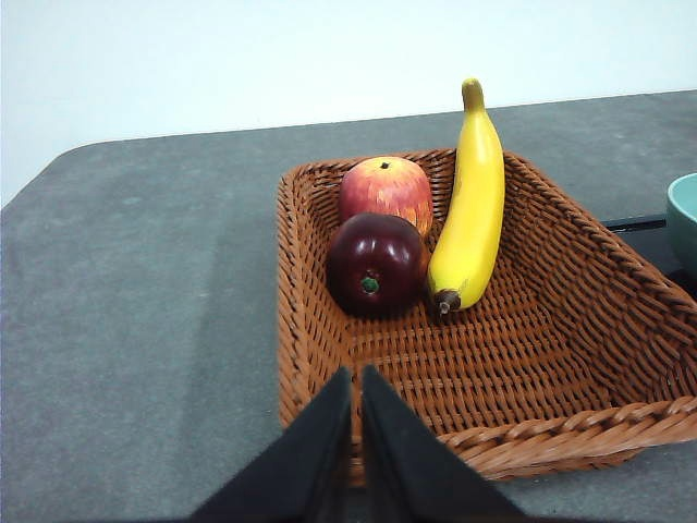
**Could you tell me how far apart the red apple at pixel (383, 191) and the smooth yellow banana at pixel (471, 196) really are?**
The distance from the red apple at pixel (383, 191) to the smooth yellow banana at pixel (471, 196) is 6.2 centimeters.

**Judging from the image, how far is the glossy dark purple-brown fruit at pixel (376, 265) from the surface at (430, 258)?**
The straight-line distance between the glossy dark purple-brown fruit at pixel (376, 265) and the surface at (430, 258) is 4.1 centimeters.

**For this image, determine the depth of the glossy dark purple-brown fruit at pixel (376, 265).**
Relative to the camera, the glossy dark purple-brown fruit at pixel (376, 265) sits at a depth of 28.8 centimeters.

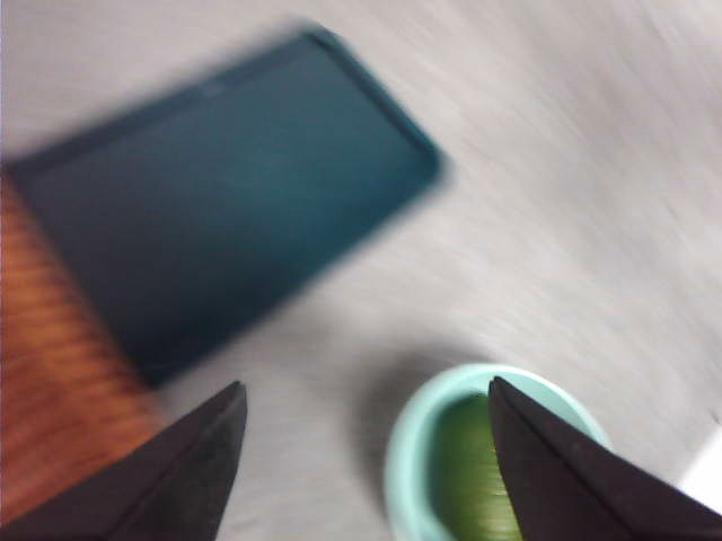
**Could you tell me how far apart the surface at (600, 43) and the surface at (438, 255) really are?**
The distance from the surface at (600, 43) to the surface at (438, 255) is 27.9 centimeters.

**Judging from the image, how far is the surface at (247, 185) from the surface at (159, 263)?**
The straight-line distance between the surface at (247, 185) and the surface at (159, 263) is 7.5 centimeters.

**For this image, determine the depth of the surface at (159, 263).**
Relative to the camera, the surface at (159, 263) sits at a depth of 30.6 centimeters.

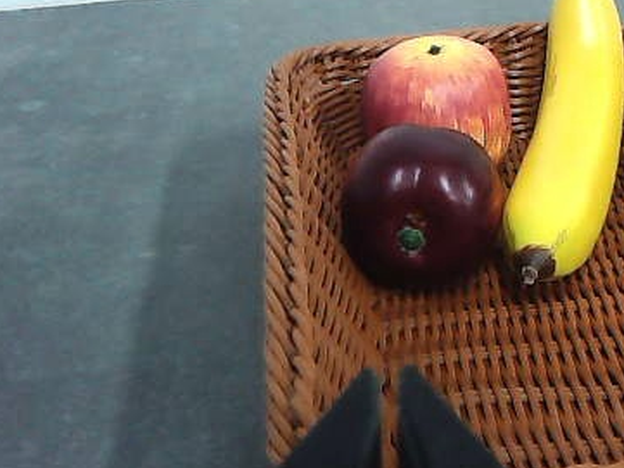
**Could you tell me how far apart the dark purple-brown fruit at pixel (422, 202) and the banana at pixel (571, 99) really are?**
The distance from the dark purple-brown fruit at pixel (422, 202) to the banana at pixel (571, 99) is 10.3 centimeters.

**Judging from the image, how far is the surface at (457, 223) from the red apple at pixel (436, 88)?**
The straight-line distance between the surface at (457, 223) and the red apple at pixel (436, 88) is 7.7 centimeters.

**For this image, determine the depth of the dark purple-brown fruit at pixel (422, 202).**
Relative to the camera, the dark purple-brown fruit at pixel (422, 202) sits at a depth of 28.5 centimeters.

